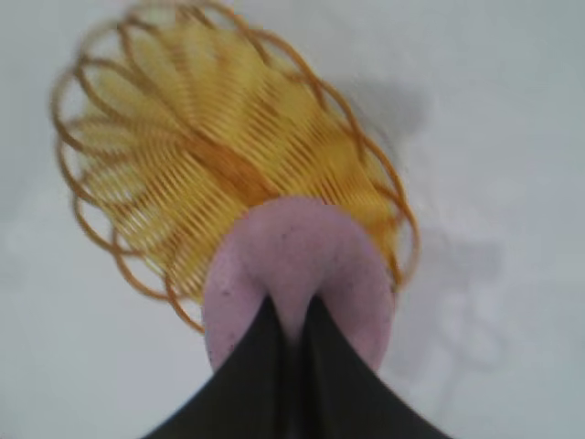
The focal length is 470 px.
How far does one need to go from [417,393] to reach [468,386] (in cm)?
2.6

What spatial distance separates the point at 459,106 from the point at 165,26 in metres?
0.138

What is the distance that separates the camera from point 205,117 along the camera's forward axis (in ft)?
0.737

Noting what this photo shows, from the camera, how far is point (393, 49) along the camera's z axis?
22.1cm

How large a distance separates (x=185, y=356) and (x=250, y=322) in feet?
0.491

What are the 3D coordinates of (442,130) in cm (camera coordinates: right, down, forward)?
(7.0, -3.8, 22.4)

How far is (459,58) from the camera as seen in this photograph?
21.9 centimetres

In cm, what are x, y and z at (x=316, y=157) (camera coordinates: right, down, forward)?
(1.0, -2.4, 21.6)

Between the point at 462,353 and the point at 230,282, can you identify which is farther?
the point at 462,353

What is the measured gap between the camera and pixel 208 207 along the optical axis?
8.99 inches

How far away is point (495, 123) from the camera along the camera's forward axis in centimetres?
22.1

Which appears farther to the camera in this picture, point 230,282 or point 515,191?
point 515,191

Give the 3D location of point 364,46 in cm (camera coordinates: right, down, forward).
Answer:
(3.3, -7.7, 22.2)

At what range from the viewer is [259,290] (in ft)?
0.384

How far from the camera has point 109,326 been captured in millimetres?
252

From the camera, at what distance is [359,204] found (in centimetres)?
21.0

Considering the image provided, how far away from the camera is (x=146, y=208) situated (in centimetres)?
22.1

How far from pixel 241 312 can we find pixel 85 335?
17.3cm

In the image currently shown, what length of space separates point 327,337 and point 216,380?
2.6 cm

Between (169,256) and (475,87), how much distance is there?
0.163m

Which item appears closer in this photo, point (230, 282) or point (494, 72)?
point (230, 282)
